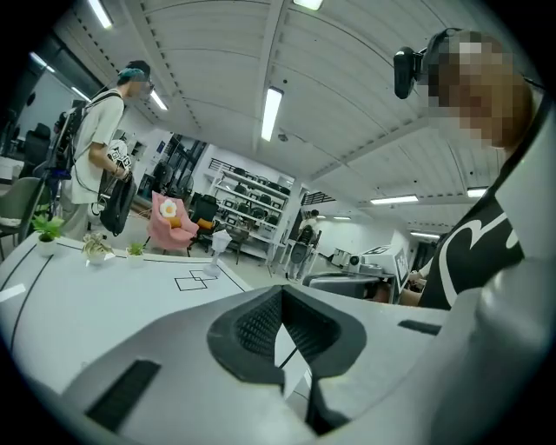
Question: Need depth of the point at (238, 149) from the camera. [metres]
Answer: 3.58 m

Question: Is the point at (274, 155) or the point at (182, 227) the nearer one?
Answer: the point at (182, 227)

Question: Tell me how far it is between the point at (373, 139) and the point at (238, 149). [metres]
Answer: 3.47 m

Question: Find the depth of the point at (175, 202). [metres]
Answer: 1.90 m

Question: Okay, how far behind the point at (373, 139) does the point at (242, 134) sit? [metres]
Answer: 1.27 m

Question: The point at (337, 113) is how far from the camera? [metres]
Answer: 1.59 m

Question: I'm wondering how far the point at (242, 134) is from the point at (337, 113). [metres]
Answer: 2.41 m

